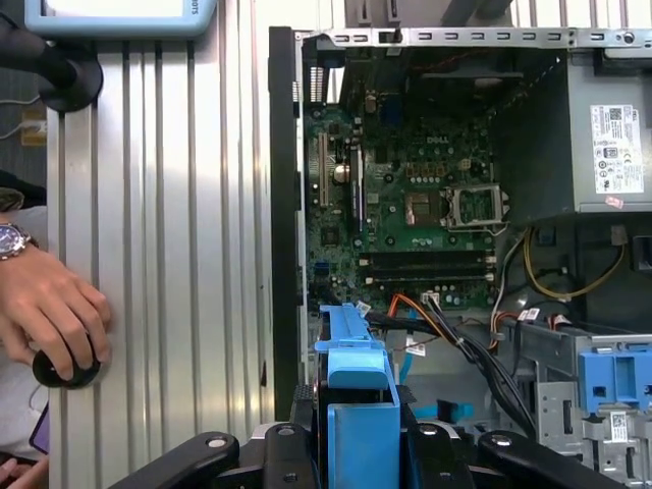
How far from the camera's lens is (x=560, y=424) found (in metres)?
0.330

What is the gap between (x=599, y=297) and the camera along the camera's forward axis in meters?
0.448

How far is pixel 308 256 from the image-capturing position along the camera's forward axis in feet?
1.549

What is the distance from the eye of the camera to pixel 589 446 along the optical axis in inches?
13.03

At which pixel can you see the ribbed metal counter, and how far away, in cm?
(172, 255), 49.0 cm

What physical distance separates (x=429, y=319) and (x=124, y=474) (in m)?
0.400

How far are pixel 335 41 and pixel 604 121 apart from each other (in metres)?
0.242

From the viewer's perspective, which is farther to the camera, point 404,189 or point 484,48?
point 404,189

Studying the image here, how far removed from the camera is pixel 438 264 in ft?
1.544

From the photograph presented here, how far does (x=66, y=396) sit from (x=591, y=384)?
1.803ft

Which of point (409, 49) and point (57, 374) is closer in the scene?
point (409, 49)

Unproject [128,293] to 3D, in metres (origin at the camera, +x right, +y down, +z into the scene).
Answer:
(-0.236, 0.054, 0.488)

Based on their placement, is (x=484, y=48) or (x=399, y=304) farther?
(x=399, y=304)

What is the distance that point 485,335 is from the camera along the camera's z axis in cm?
47.7

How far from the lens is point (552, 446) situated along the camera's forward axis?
12.97 inches

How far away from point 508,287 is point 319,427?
1.394 feet

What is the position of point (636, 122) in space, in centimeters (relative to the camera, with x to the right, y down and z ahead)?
(27.1, -11.0, 34.7)

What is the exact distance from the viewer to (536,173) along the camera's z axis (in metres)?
0.402
